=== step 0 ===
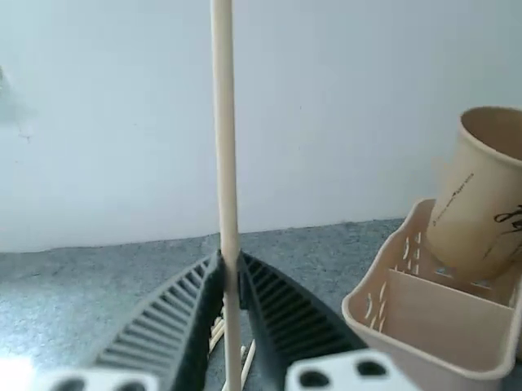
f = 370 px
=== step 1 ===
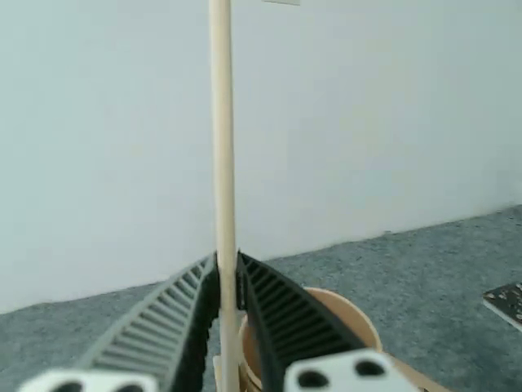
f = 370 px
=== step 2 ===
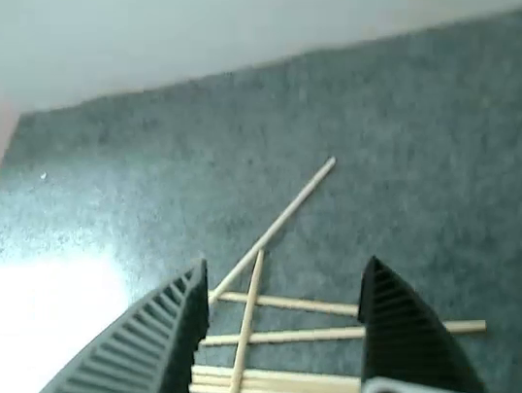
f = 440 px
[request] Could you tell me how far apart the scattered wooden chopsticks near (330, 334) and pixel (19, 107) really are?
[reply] About 0.55 meters apart.
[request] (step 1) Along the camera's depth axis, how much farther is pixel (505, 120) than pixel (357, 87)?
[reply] 0.09 meters.
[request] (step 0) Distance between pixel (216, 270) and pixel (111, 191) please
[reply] Best guess: 0.47 meters.
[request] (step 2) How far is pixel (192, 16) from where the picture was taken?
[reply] Roughly 0.46 meters from the viewpoint.
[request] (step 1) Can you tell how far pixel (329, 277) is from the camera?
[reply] Depth: 0.50 meters.
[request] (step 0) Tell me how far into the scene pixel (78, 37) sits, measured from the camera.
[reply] The depth is 0.43 meters.
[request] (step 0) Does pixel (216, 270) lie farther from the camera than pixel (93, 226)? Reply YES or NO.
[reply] NO
